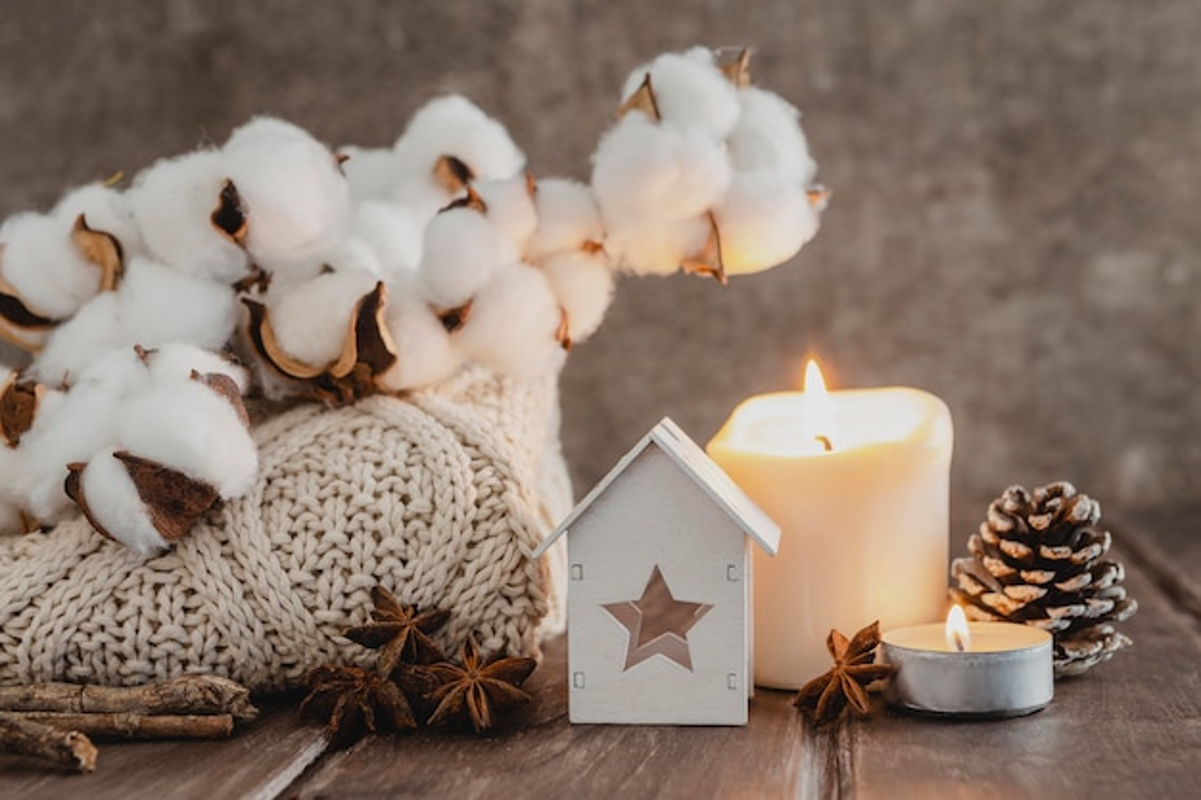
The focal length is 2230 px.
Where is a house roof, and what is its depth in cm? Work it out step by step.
Position in the image: (697, 474)
Endpoints: (605, 476), (777, 524)
Apparent size = √((777 − 605)² + (524 − 476)²) = 179 px
Real size ≈ 4.1 cm
Distance from the camera = focal length × real size / apparent size = 2230 × 4.1 / 179 = 51.1 cm
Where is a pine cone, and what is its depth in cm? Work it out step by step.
Position in the image: (1048, 574)
Endpoints: (989, 505), (1113, 653)
Apparent size = √((1113 − 989)² + (653 − 505)²) = 193 px
Real size ≈ 4.8 cm
Distance from the camera = focal length × real size / apparent size = 2230 × 4.8 / 193 = 55.5 cm
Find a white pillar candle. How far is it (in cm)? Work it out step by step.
Position in the image: (843, 515)
Endpoints: (816, 676), (858, 392)
Apparent size = √((858 − 816)² + (676 − 392)²) = 287 px
Real size ≈ 6.9 cm
Distance from the camera = focal length × real size / apparent size = 2230 × 6.9 / 287 = 53.6 cm
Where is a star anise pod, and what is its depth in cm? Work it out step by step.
Position in the image: (470, 687)
Endpoints: (405, 689), (524, 682)
Apparent size = √((524 − 405)² + (689 − 682)²) = 119 px
Real size ≈ 2.7 cm
Distance from the camera = focal length × real size / apparent size = 2230 × 2.7 / 119 = 50.6 cm
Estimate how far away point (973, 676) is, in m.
0.509
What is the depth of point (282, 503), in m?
0.528
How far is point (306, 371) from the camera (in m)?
0.548
